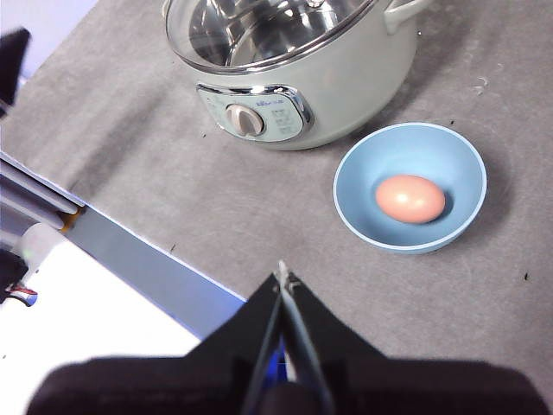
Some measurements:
(1) A scan reads the image's pixels row by row starting from the bottom. Which does it reach first, the brown egg at pixel (410,198) or the steamer at pixel (346,78)?
Solution: the brown egg
(2) Where, left or right, would the plate at pixel (364,212) be in a left-right mirrored copy of the picture?
Solution: left
(3) If a hook dragged the brown egg at pixel (410,198) horizontally until it reached the nearer side edge of the picture, would it move left or right?
Solution: right
